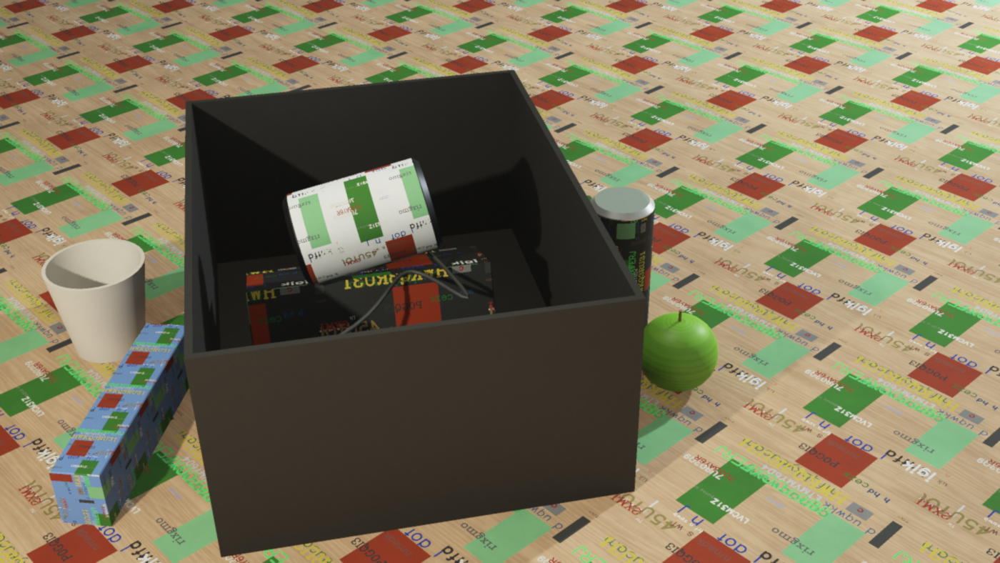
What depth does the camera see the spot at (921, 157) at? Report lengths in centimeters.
Around 136 cm.
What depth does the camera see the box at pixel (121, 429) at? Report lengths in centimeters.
Around 90 cm.
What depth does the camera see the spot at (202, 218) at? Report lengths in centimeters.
Around 104 cm.
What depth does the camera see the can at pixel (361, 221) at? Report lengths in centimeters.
Around 93 cm.
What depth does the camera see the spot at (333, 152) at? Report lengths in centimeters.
Around 115 cm.
